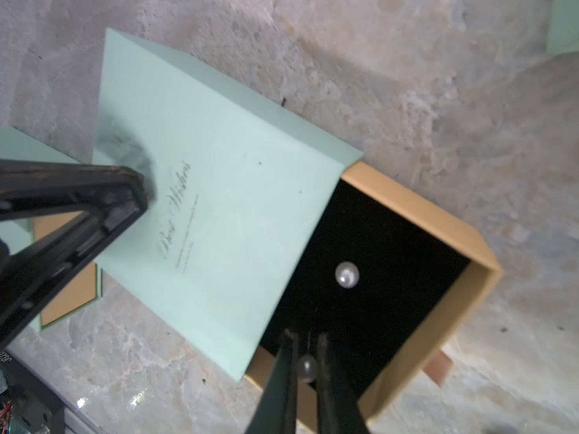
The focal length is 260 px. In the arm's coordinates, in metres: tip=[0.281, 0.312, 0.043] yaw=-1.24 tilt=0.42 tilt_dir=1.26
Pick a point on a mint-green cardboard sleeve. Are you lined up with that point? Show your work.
Mint-green cardboard sleeve: at (242, 168)
Where the gripper would land: (334, 302)
Offset right in the image ≈ -0.022 m
Offset up in the image ≈ 0.060 m
Image right, in the arm's axes = (cos(yaw), sin(yaw)) = (cos(-1.24), sin(-1.24)) = (0.325, -0.946)
Image up, in the arm's axes = (-sin(yaw), cos(yaw)) = (0.946, 0.325)
Move = offset right × image right + offset up × image up = -0.022 × (0.325, -0.946) + 0.060 × (0.946, 0.325) = (0.050, 0.040) m
Target = tip + move = (0.281, 0.312) + (0.050, 0.040) = (0.331, 0.352) m
Length of the move = √(0.050² + 0.040²) = 0.064 m
Lined up (within 0.02 m)? 0.064 ≥ 0.02, so no
